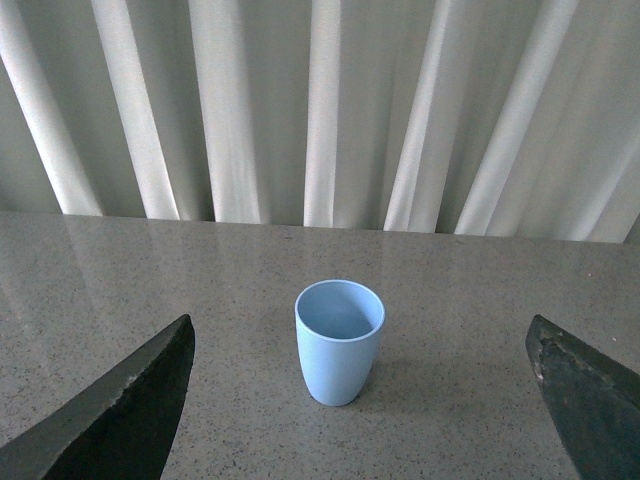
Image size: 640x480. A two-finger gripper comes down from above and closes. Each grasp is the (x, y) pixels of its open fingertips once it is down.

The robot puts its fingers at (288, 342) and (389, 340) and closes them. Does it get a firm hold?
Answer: Yes

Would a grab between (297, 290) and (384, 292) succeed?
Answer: No

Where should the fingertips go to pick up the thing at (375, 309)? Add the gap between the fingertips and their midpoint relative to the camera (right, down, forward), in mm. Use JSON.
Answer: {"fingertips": [[288, 329], [388, 338]], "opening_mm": 90, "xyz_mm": [17, 79, 360]}

